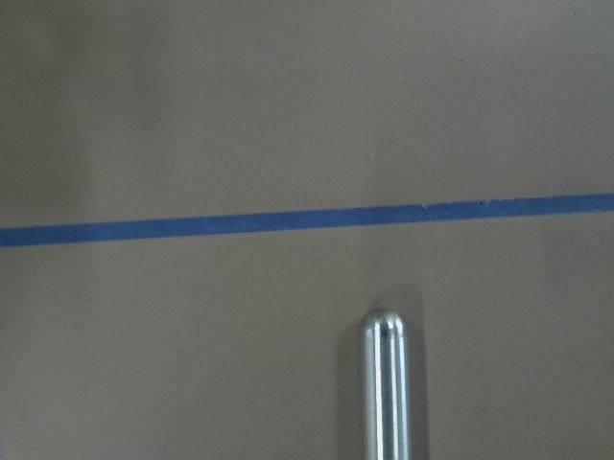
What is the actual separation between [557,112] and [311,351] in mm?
184

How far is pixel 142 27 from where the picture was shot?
23.1cm

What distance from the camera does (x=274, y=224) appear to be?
0.771 feet

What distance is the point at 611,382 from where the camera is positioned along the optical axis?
242 millimetres

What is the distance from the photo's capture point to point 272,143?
0.769 ft

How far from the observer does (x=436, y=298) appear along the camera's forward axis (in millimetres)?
238

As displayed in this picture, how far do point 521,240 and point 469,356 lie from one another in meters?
0.068

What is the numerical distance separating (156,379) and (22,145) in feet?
0.460

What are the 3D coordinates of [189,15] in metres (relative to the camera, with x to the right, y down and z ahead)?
(-0.061, -0.113, 0.232)

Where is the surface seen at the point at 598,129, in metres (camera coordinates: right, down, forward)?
(0.157, -0.056, 0.240)

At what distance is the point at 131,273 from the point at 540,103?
23.5 cm

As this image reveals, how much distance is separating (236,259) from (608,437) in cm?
22.5

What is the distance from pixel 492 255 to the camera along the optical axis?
23.9 cm

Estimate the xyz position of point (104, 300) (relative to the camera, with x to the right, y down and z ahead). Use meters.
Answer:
(-0.106, 0.035, 0.232)

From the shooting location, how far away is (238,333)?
0.771ft

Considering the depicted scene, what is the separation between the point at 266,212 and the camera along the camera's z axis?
0.235 m

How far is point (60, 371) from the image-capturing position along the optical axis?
23.2 centimetres

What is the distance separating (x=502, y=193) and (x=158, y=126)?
7.27 inches
